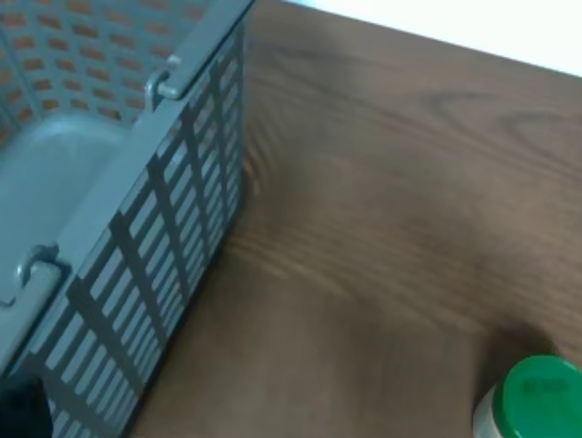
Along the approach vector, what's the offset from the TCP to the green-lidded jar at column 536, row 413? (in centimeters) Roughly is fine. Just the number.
20

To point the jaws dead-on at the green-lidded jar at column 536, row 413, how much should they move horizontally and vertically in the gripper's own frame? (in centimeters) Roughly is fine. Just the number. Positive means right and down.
14, 22

